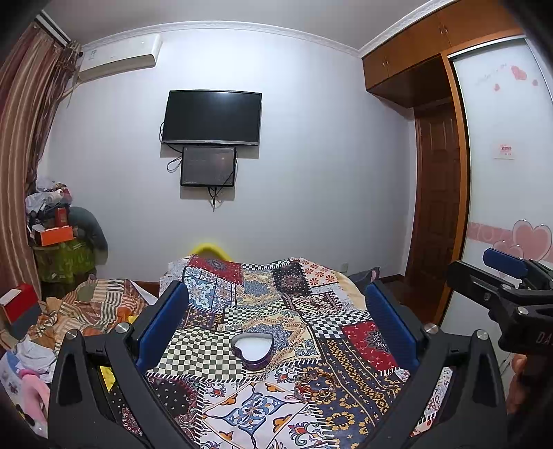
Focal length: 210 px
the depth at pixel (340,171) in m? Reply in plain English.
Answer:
From the viewpoint of this photo, pixel (340,171) is 1.75 meters away.
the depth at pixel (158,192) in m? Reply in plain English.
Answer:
From the viewpoint of this photo, pixel (158,192) is 1.41 meters away.
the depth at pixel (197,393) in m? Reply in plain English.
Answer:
From the viewpoint of this photo, pixel (197,393) is 0.27 meters away.
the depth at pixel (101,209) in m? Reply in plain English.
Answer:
From the viewpoint of this photo, pixel (101,209) is 1.27 meters away.
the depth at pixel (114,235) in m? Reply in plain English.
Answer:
From the viewpoint of this photo, pixel (114,235) is 1.34 meters away.
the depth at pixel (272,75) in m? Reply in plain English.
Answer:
From the viewpoint of this photo, pixel (272,75) is 1.47 meters away.
